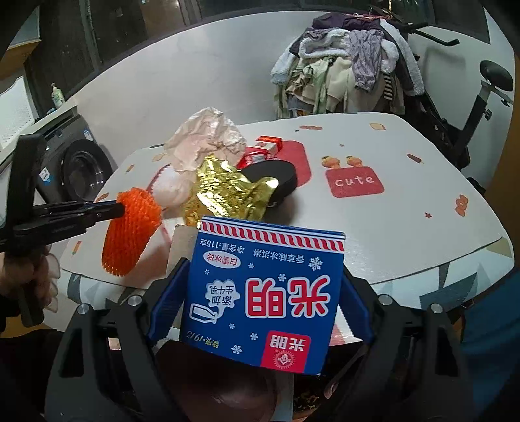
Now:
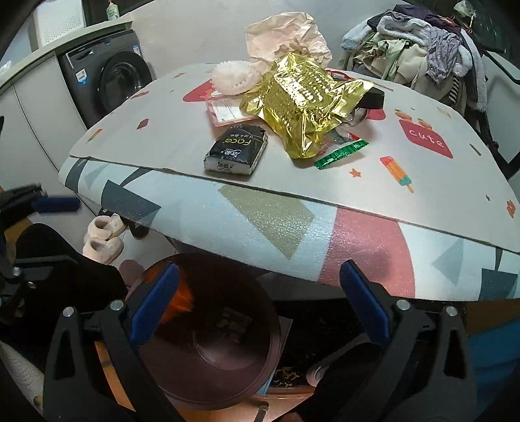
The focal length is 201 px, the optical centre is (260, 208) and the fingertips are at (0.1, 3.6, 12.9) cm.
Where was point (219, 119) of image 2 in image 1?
[170, 236]
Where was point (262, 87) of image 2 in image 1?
[193, 203]
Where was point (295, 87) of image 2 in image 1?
[217, 201]
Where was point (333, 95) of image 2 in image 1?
[245, 205]
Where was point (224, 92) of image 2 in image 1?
[167, 206]
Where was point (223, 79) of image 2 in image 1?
[162, 196]
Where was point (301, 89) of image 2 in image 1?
[222, 202]
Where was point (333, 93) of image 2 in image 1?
[245, 203]
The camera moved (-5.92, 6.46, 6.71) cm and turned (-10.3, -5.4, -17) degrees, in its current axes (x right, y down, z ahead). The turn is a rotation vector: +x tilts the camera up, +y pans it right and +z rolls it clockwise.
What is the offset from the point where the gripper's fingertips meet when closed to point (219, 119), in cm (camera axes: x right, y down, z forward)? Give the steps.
Match in image 1: (170, 236)
Lens distortion: too large to triangulate
Estimated depth ≈ 22.9 cm
Right of the camera ≈ -5.1 cm
Down from the camera ≈ -11.1 cm
From the fingertips = (right, down, depth) − fingertips = (-5.1, -11.1, 22.9) − (0.1, 3.6, 12.9) = (-5.2, -14.7, 10.0) cm
Between the fingers? no
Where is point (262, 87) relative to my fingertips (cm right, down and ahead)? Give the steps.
Match in image 1: (193, 203)
Lens distortion: too large to triangulate
Estimated depth ≈ 21.0 cm
Right of the camera ≈ 0.2 cm
Down from the camera ≈ -14.6 cm
From the fingertips = (right, down, depth) − fingertips = (0.2, -14.6, 21.0) − (0.1, 3.6, 12.9) = (0.1, -18.2, 8.1) cm
Between the fingers? no
